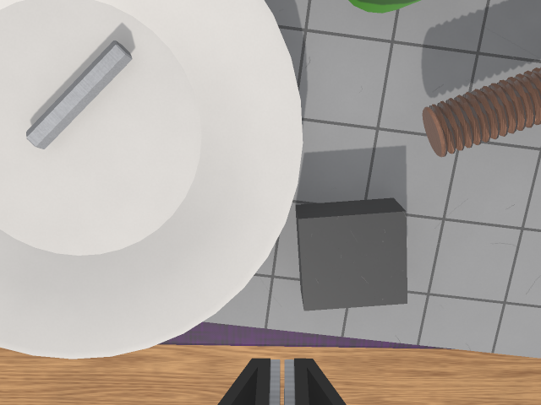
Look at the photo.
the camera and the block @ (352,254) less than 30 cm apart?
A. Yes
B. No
A
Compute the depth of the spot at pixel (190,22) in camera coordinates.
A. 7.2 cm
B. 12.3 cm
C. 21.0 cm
C
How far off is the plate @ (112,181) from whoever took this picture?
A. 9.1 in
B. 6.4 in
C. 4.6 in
A
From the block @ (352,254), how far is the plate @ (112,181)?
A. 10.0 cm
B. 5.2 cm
A
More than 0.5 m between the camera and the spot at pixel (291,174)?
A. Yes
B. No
B
